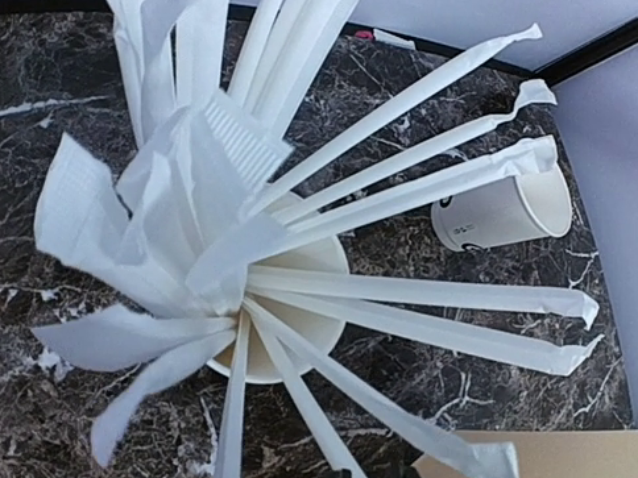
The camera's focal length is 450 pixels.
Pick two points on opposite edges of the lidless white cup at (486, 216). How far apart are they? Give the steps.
Actual size ~ 12.9 cm
Endpoints: (434, 228), (570, 199)
Size in the image = sqrt((570 - 434)**2 + (228 - 199)**2) = 139 px
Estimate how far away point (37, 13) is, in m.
0.241
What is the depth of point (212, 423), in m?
0.260
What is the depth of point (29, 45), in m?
0.235
